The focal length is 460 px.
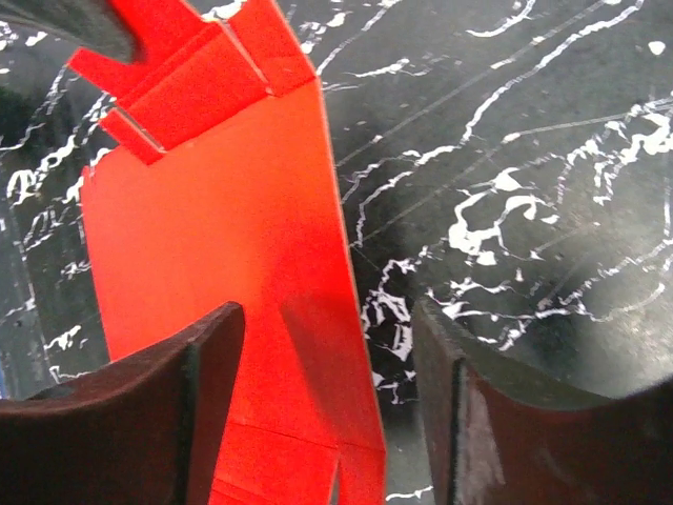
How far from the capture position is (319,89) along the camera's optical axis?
5.57 inches

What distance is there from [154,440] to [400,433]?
158mm

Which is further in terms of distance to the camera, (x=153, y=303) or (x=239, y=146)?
(x=153, y=303)

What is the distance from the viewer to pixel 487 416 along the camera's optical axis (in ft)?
0.227

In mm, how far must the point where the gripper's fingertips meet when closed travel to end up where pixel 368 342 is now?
80

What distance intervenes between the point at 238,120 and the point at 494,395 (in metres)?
0.137

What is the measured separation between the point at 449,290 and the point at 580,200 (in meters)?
0.066

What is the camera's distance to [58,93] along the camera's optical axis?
0.352 metres

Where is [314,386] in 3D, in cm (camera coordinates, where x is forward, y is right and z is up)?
(16.0, -0.8, -4.7)

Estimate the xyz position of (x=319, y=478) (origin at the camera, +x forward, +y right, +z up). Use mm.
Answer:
(158, -6, -79)

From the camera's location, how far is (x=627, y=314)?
17.3 centimetres

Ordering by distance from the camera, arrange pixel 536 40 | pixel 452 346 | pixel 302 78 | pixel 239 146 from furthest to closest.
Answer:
pixel 536 40, pixel 239 146, pixel 302 78, pixel 452 346

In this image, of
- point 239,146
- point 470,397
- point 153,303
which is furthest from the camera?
point 153,303

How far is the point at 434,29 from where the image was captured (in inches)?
8.43

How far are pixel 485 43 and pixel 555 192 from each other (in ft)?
0.244

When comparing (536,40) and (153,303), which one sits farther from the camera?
(153,303)

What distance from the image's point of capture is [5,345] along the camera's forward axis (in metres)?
0.371

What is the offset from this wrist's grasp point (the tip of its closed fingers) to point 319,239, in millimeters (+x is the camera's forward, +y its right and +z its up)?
(1, -2, 23)

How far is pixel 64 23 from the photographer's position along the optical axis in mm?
145

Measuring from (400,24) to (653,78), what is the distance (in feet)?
0.372

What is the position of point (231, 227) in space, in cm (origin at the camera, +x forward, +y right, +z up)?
(18.1, -4.1, 1.0)

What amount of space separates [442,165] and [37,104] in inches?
13.10

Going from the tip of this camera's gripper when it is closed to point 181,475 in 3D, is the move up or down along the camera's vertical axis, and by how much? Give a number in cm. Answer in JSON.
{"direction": "down", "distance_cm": 2.5}

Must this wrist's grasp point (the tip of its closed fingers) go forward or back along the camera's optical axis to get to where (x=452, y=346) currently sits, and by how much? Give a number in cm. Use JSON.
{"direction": "back", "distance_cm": 5.1}

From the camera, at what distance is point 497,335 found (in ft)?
0.639

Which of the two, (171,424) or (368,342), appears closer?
(171,424)

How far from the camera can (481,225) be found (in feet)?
0.657
